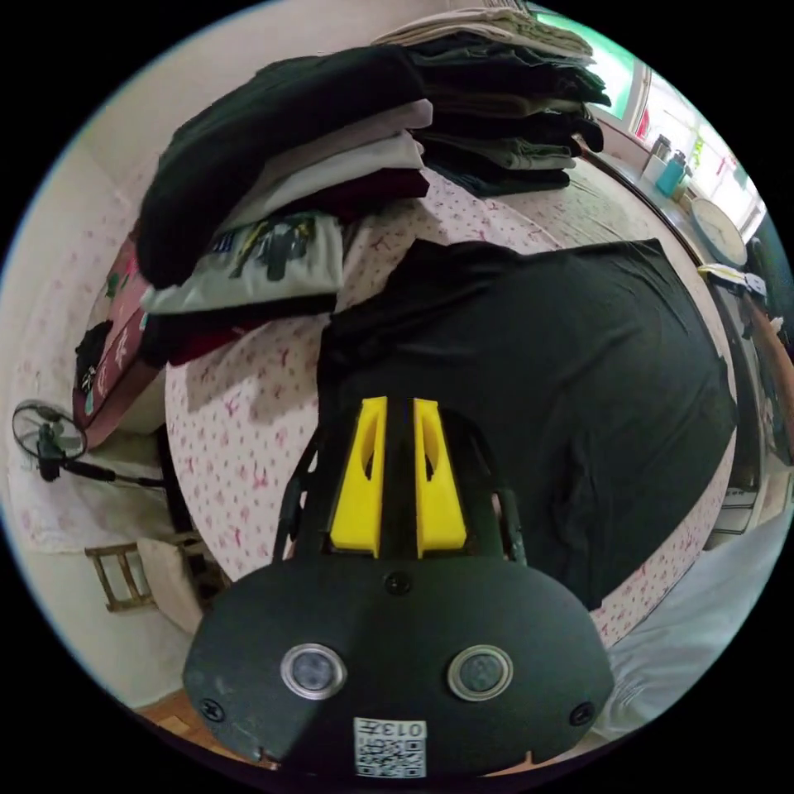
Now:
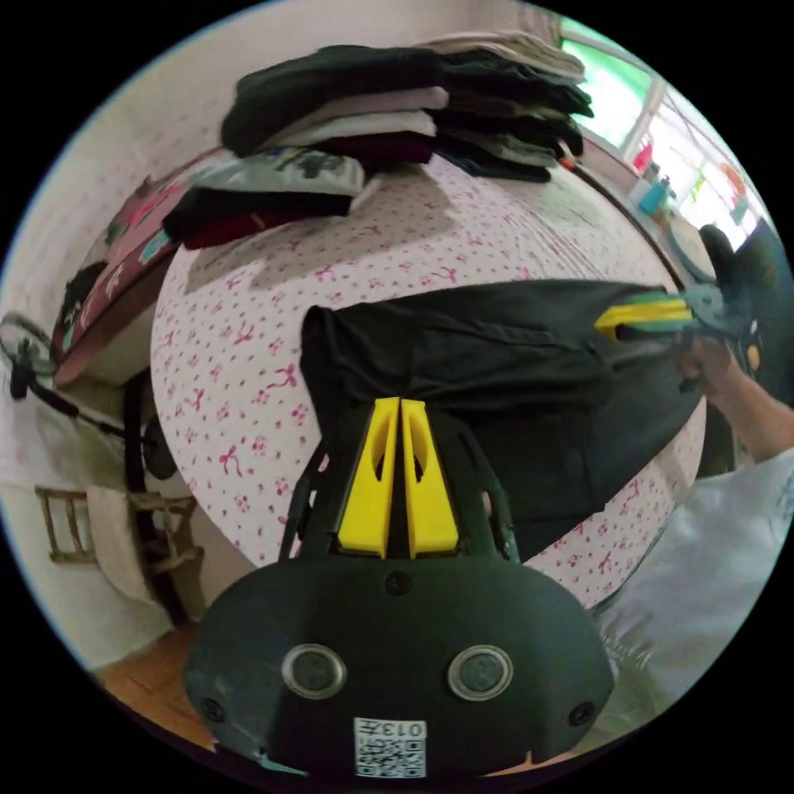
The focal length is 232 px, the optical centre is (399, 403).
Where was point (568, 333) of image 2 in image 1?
[597, 440]
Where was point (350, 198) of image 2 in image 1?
[331, 294]
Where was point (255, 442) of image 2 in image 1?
hidden
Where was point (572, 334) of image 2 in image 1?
[601, 439]
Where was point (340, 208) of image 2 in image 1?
[324, 306]
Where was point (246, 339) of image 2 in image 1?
[262, 483]
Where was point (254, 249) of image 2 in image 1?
[242, 360]
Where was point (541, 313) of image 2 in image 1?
[569, 422]
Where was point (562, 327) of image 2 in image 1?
[590, 434]
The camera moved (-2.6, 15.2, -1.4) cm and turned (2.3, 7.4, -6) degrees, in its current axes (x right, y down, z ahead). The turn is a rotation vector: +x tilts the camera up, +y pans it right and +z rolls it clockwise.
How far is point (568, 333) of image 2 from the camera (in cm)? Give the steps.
Same point in image 1: (597, 440)
Lens distortion: too large to triangulate
Estimated depth: about 23.1 cm
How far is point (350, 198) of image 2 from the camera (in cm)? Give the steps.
Same point in image 1: (331, 294)
Lens distortion: too large to triangulate
Estimated depth: about 22.6 cm
